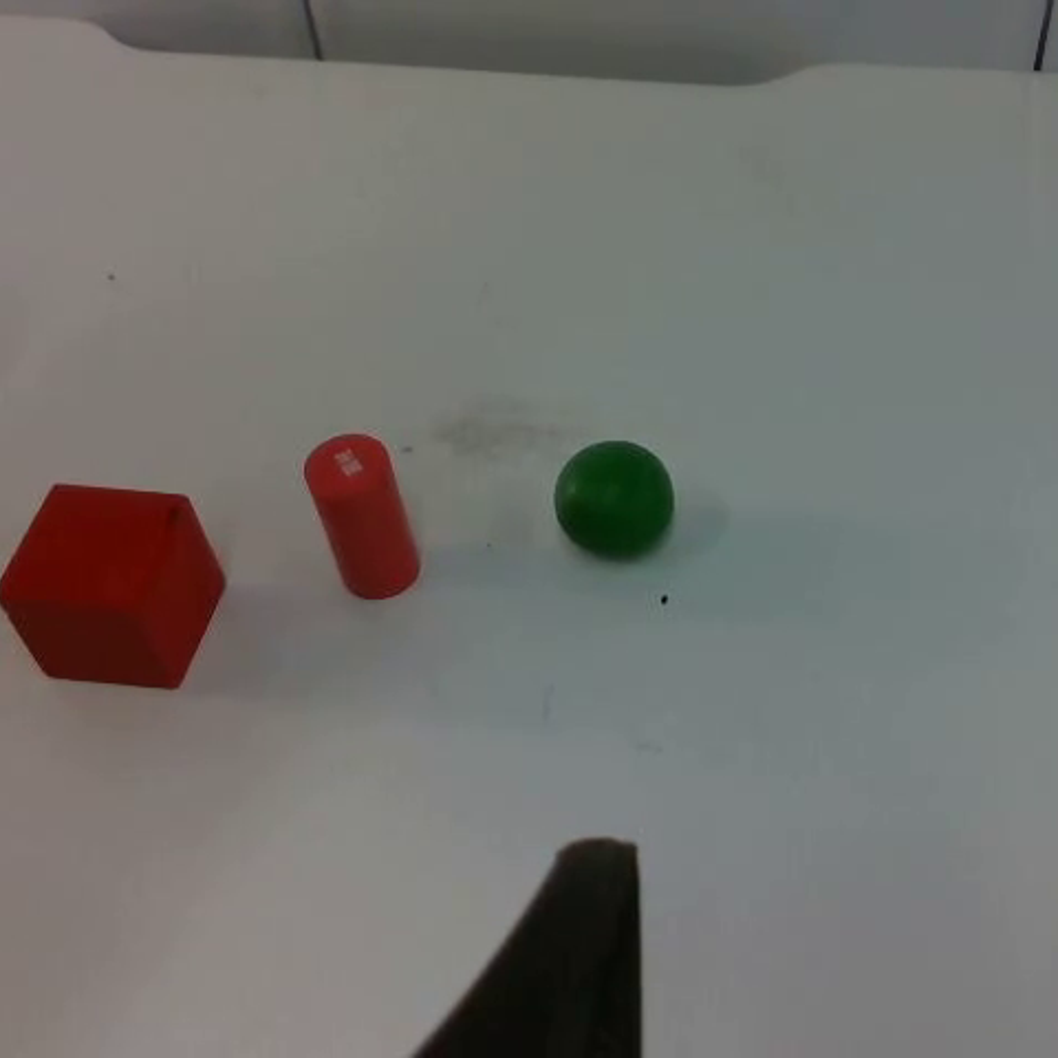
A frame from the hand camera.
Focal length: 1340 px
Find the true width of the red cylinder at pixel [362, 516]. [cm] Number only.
2.9
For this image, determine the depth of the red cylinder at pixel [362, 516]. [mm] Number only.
466
